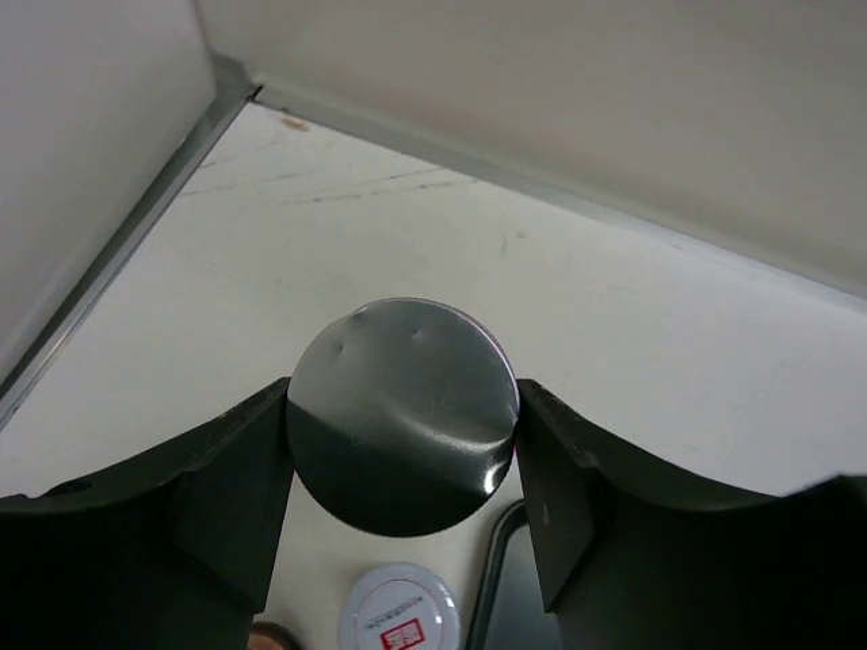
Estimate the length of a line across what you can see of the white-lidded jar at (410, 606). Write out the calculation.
Actual span ≈ 5.7 cm
Edge pixels: (344, 606), (457, 606)
Span in pixels = 457 - 344 = 113 px
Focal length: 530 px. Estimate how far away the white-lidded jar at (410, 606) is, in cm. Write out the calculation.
Depth = focal length × actual span / span in pixels = 530 × 5.7 / 113 = 26.7 cm
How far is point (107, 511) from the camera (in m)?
0.060
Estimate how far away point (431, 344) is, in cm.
13.1
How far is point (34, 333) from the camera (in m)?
0.435
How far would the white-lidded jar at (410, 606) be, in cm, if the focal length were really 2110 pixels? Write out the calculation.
Depth = focal length × actual span / span in pixels = 2110 × 5.7 / 113 = 106.4 cm
